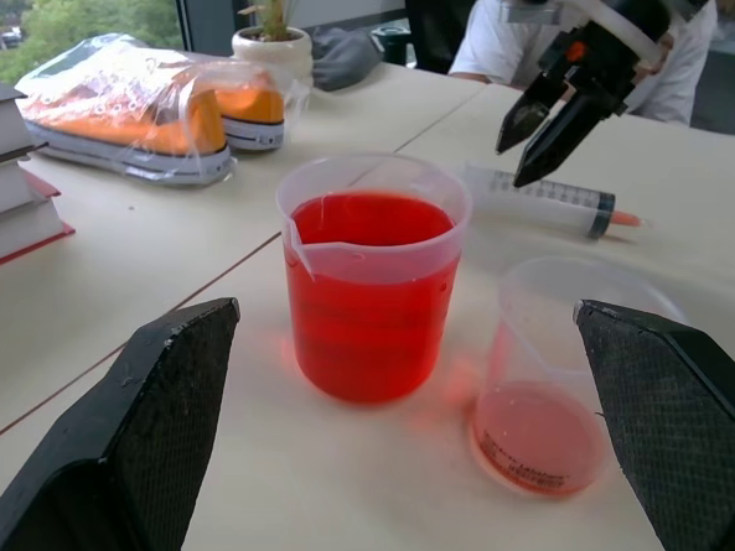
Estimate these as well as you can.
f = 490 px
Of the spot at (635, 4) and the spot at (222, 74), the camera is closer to the spot at (635, 4).
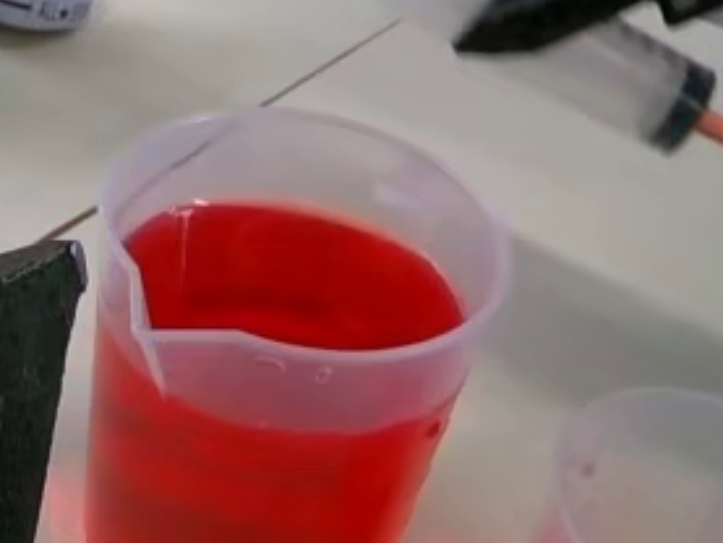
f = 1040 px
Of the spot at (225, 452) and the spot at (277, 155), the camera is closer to the spot at (225, 452).
